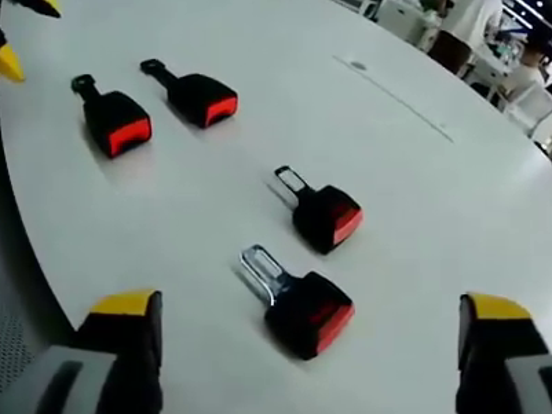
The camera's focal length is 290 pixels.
Query: Which object has the greater depth, the spot at pixel column 236, row 147 or the spot at pixel column 152, row 8? Answer in a sentence.
Result: That's the spot at pixel column 152, row 8.
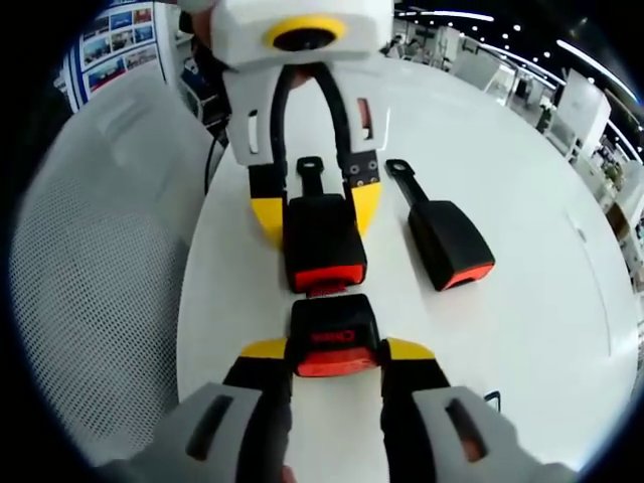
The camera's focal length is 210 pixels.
Query: Which object has the greater depth, the spot at pixel column 342, row 141 or the spot at pixel column 225, row 282? Answer in a sentence.
Result: That's the spot at pixel column 225, row 282.
